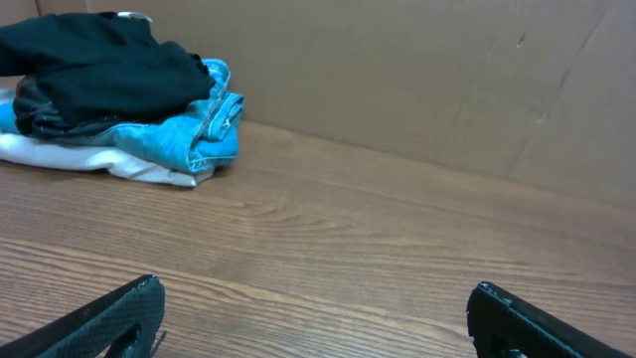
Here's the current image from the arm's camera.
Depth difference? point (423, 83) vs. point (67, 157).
19.3cm

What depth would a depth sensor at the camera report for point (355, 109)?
58.6cm

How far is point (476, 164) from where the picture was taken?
62.1cm

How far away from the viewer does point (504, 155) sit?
60.7cm

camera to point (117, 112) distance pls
34.6cm

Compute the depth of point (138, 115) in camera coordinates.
35.9cm

